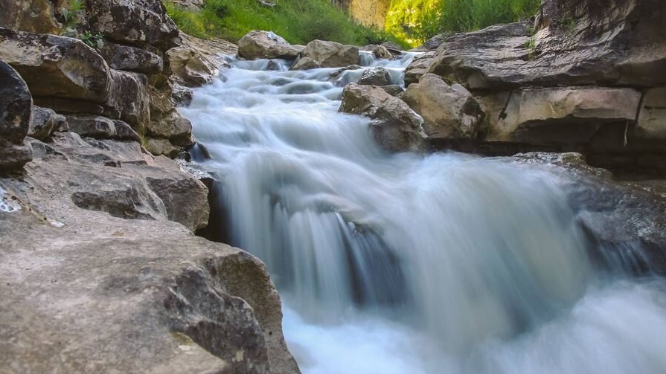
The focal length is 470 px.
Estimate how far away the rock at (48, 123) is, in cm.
228.5
